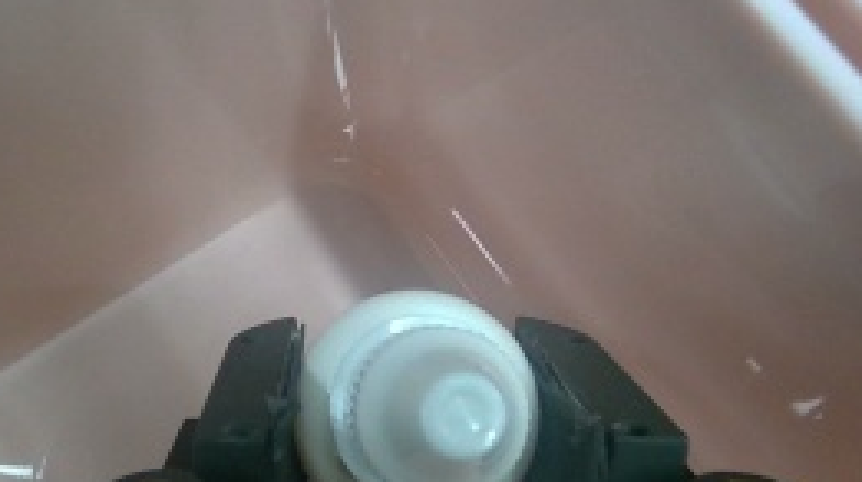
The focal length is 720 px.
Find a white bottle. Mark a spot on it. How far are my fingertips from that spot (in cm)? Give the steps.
Where the fingertips would meet: at (402, 378), depth ~ 11.2 cm
White bottle: at (417, 417), depth ~ 8.1 cm
Ahead = object depth - fingertip depth = 8.1 - 11.2 = -3.1 cm
Right of the fingertips ~ -0.1 cm
Down from the fingertips ~ 0.3 cm
Straight-line distance = sqrt(ahead**2 + right**2 + down**2) = sqrt((-3.1)**2 + (-0.1)**2 + 0.3**2) = 3.1 cm
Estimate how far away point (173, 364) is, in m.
0.18
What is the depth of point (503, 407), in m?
0.08
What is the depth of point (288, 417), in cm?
8.3
